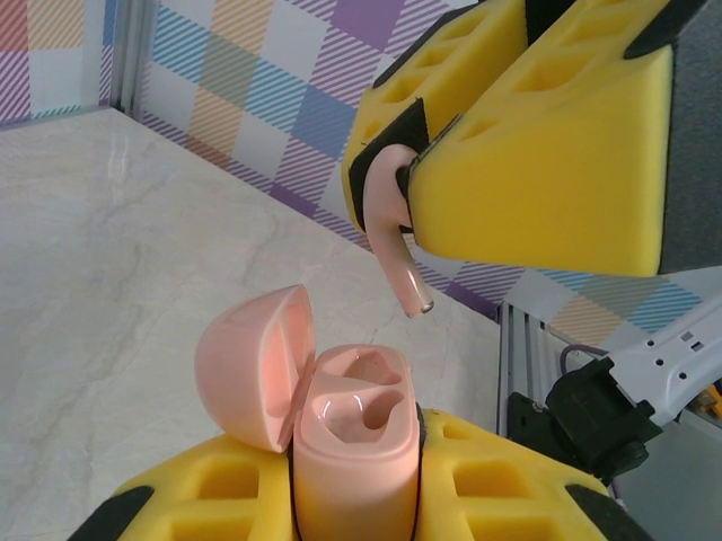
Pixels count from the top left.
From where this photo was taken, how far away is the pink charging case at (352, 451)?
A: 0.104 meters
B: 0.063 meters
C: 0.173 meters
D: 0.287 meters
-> B
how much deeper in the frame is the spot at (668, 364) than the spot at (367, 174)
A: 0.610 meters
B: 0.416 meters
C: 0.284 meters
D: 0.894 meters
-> C
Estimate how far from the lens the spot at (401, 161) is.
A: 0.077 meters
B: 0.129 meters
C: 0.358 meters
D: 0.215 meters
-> A
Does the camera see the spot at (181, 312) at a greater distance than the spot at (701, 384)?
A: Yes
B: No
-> A
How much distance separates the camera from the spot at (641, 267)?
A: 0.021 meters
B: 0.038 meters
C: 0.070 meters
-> C
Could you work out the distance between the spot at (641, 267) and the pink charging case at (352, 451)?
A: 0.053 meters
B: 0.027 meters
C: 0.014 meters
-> A
